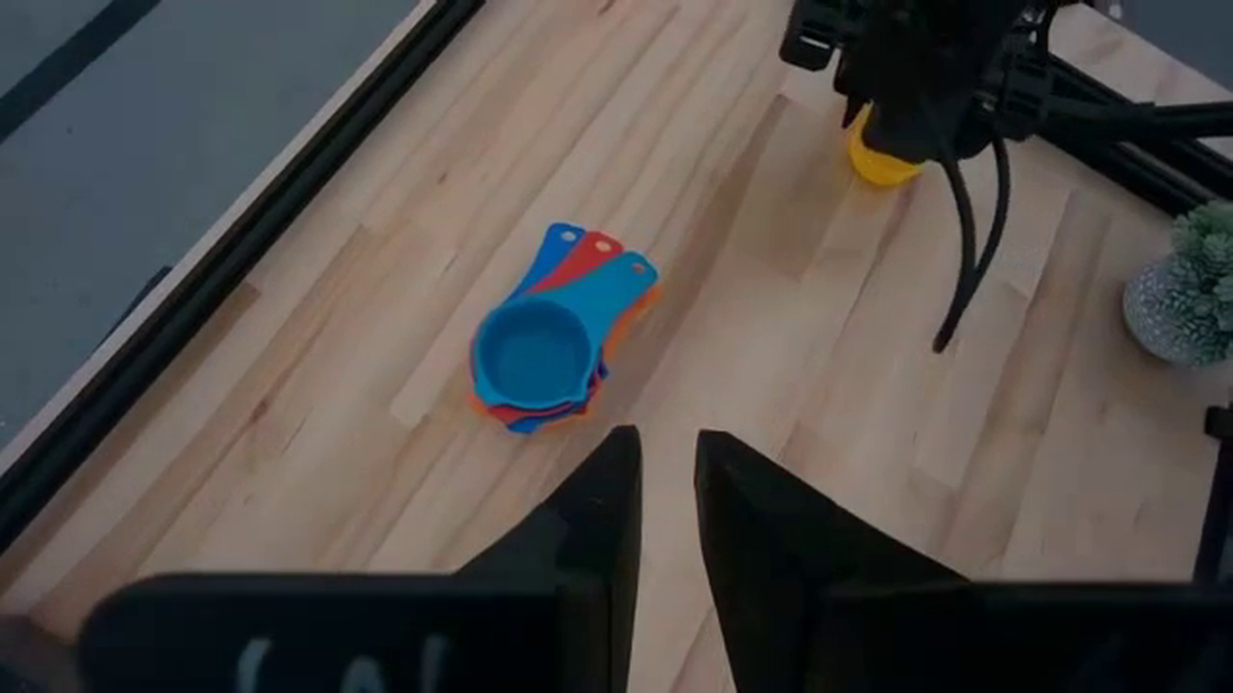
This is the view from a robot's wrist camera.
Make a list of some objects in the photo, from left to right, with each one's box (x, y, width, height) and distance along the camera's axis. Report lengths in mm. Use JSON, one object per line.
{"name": "blue measuring cup", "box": [472, 252, 185, 158], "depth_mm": 392}
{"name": "potted green plant", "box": [1123, 202, 110, 164], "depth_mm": 475}

